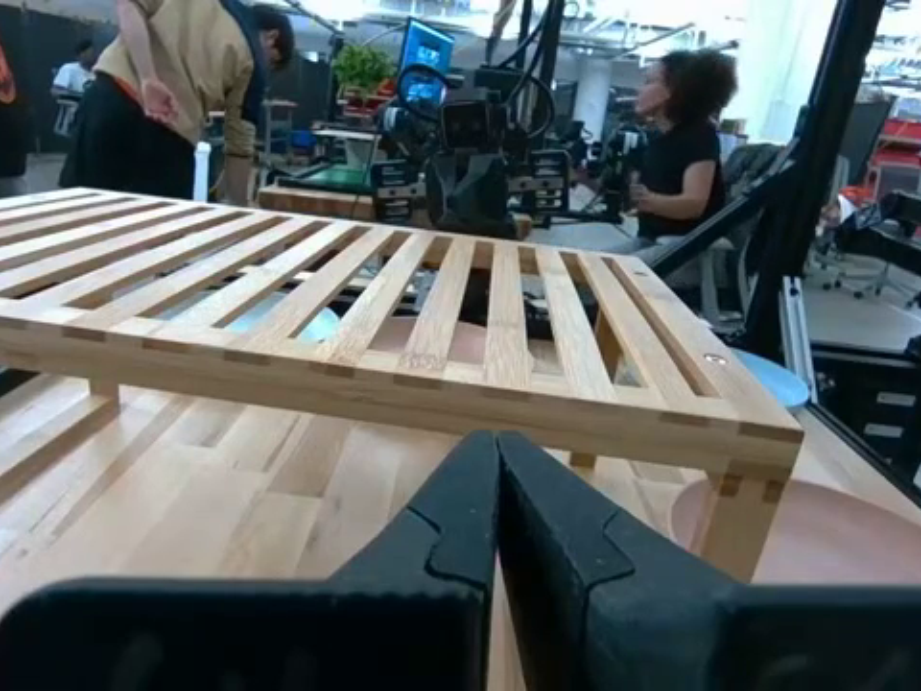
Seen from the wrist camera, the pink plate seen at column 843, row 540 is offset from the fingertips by 262 mm to the right.
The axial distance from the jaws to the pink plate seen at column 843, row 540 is 257 mm.
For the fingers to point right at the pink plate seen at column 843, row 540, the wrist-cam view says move down.
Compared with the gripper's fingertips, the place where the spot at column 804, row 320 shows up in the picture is higher.
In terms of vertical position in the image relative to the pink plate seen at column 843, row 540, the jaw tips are further up.
